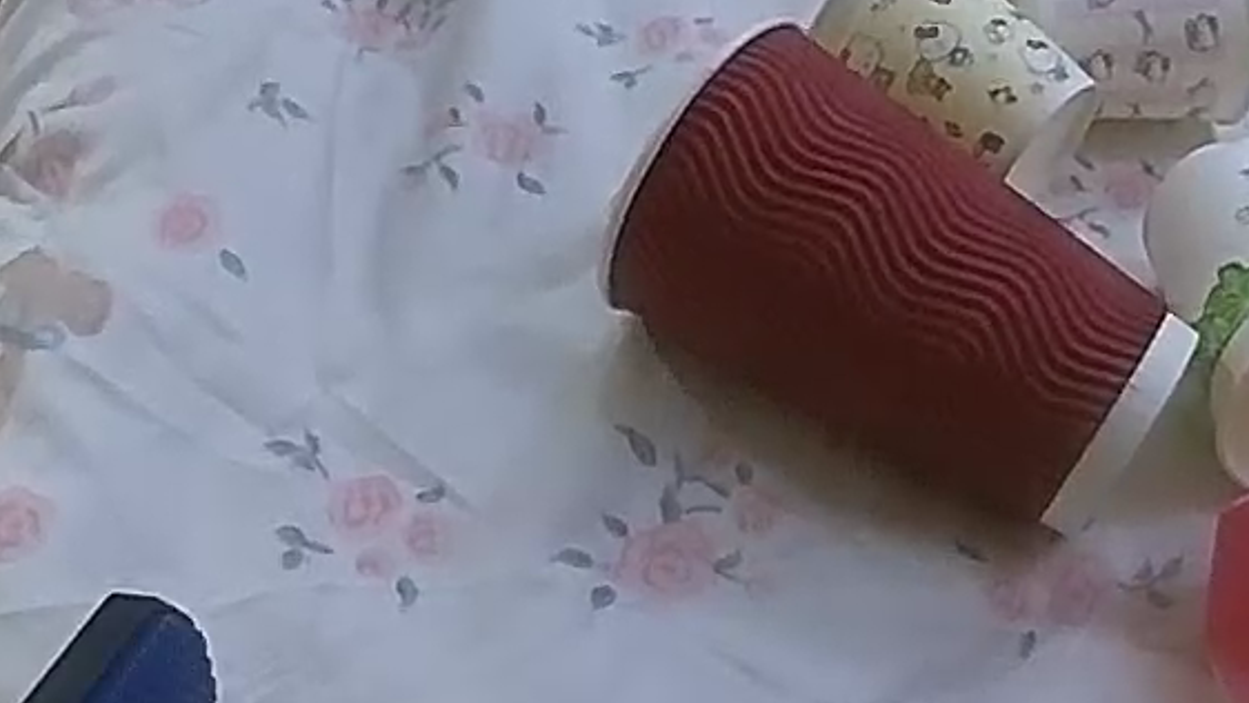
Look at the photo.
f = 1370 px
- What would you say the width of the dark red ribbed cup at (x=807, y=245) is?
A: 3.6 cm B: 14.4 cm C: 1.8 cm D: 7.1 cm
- D
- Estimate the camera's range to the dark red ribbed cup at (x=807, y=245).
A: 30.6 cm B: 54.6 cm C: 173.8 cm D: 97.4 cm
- A
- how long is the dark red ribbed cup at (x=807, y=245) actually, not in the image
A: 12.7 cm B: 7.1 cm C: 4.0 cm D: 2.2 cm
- A
